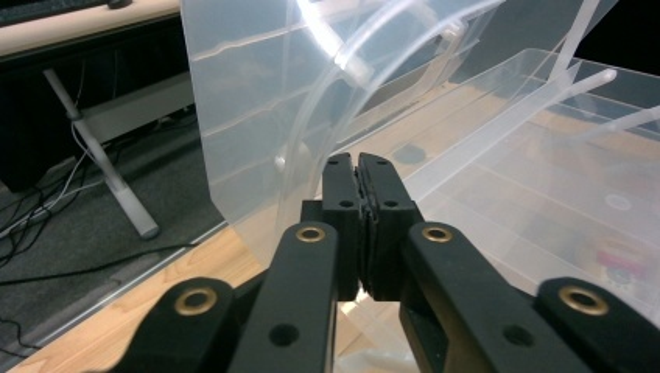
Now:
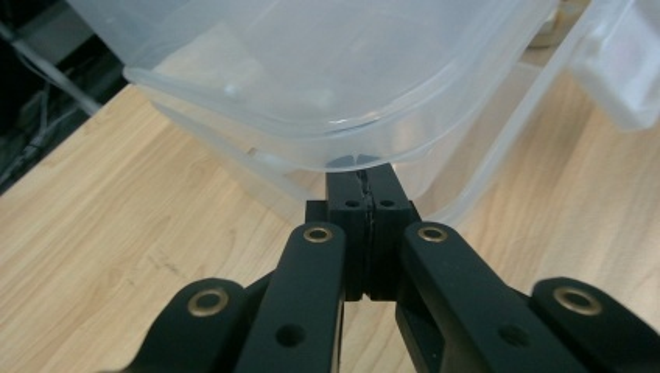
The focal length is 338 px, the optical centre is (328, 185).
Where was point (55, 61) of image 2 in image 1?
[102, 140]
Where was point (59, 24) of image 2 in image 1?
[120, 111]
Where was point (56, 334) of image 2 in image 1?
out of view
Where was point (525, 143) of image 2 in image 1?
out of view
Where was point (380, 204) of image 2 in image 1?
on the gripper
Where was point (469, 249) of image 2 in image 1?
on the gripper
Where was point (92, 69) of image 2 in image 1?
[128, 147]
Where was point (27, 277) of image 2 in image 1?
out of view
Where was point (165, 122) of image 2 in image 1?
hidden
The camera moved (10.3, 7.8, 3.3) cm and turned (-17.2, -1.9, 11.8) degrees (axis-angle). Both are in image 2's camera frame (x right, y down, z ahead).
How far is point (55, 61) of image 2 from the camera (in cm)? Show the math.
Match in image 1: (102, 140)
Lens distortion: small
Without the rotation = (102, 140) rotated by (17.2, 1.9, -11.8) degrees = (88, 83)
Disparity in x = 88 - 55 = 33 px
Pixels from centre = 88 - 328 = -240 px
Depth = (focal length × move right - pixels from centre × move ahead) / disparity = (338 × 10.3 - (-240) × 3.3) / 33 = (3481.4 - (-792)) / 33 = 4273.4 / 33 = 129.5 cm
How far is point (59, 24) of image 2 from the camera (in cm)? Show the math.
Match in image 1: (120, 111)
Lens distortion: small
Without the rotation = (120, 111) rotated by (17.2, 1.9, -11.8) degrees = (93, 47)
Disparity in x = 93 - 59 = 34 px
Pixels from centre = 93 - 328 = -235 px
Depth = (focal length × move right - pixels from centre × move ahead) / disparity = (338 × 10.3 - (-235) × 3.3) / 34 = (3481.4 - (-775.5)) / 34 = 4256.9 / 34 = 125.2 cm
